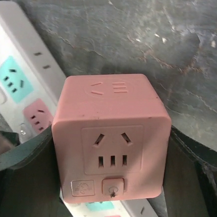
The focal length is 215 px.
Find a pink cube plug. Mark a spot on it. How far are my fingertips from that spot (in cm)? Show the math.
Where the fingertips would meet: at (112, 122), depth: about 15.0 cm
Pink cube plug: at (111, 137), depth: about 10.5 cm
Forward = object depth - fingertip depth = 10.5 - 15.0 = -4.5 cm
Right of the fingertips: about 0.0 cm
Down from the fingertips: about 0.2 cm
Straight-line distance = sqrt(forward^2 + right^2 + down^2) = sqrt((-4.5)^2 + 0.0^2 + 0.2^2) = 4.5 cm
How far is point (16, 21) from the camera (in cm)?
18.1
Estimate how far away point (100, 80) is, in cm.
14.1
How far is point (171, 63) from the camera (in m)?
0.150
